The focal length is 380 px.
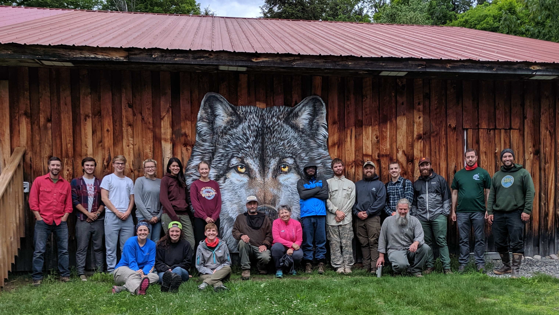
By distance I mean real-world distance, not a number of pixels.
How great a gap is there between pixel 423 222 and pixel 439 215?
25 centimetres

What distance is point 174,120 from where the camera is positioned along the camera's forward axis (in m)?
5.67

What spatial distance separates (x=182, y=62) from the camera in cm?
488

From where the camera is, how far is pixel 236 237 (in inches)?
207

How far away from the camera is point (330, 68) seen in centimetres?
517

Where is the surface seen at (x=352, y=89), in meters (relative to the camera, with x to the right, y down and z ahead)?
(1.16, -1.08, 6.05)

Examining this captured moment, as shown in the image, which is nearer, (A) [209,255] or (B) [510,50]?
(A) [209,255]

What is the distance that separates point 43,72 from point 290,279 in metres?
4.52

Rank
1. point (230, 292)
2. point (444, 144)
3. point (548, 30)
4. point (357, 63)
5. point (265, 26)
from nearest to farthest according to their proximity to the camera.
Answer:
1. point (230, 292)
2. point (357, 63)
3. point (444, 144)
4. point (265, 26)
5. point (548, 30)

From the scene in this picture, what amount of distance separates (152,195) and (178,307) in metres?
2.01

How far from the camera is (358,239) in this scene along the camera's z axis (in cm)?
563

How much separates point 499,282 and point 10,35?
6852 millimetres

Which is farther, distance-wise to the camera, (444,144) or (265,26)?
(265,26)

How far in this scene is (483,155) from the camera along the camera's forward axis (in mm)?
6230

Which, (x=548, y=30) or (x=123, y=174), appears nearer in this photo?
(x=123, y=174)

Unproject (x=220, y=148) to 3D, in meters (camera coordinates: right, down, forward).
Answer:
(-0.90, -0.14, 5.78)

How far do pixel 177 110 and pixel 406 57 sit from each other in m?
3.38

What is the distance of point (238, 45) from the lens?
540 cm

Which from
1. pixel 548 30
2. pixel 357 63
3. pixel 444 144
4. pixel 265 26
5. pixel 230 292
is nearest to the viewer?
pixel 230 292

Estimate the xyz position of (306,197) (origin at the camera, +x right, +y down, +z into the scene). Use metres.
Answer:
(0.39, 0.59, 5.50)

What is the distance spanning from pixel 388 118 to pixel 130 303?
450cm

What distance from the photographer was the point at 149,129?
5613 mm

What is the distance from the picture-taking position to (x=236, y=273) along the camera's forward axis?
5289mm
